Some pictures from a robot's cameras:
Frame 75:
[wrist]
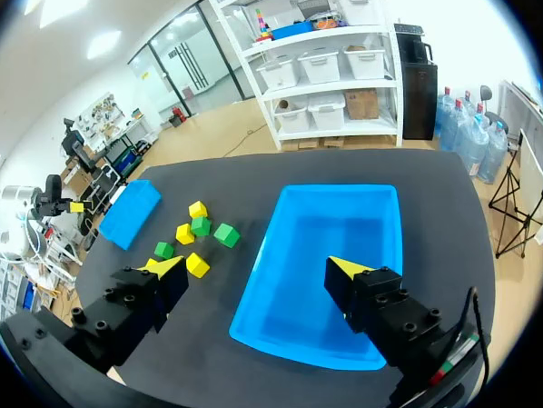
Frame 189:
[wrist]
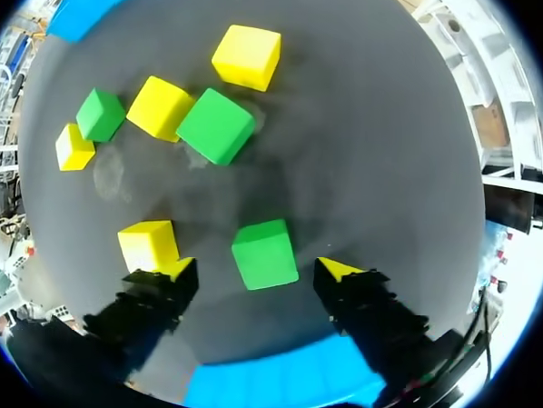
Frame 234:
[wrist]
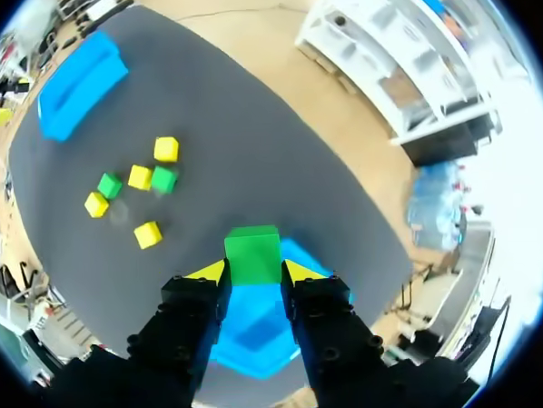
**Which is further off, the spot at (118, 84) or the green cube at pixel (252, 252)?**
The spot at (118, 84).

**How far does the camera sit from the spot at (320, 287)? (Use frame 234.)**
11 cm.

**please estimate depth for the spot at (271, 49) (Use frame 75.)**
138 cm.

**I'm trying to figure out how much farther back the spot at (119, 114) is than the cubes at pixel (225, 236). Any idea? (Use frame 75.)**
274 cm.

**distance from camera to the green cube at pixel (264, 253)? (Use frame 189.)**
9 cm.

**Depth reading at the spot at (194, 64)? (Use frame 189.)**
10 cm.

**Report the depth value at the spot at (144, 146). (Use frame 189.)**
11 cm.

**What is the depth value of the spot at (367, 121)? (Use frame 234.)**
122 cm.

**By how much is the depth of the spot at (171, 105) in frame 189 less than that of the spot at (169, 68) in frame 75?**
273 cm.

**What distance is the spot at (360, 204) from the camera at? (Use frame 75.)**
26 cm.

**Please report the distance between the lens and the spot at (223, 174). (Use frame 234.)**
29 cm.

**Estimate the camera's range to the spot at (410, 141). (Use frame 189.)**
11 cm.

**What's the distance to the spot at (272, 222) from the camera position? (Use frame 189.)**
11 cm.

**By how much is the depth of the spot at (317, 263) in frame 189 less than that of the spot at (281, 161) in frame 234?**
20 cm.

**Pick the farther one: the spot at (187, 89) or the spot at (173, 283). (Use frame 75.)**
The spot at (187, 89).

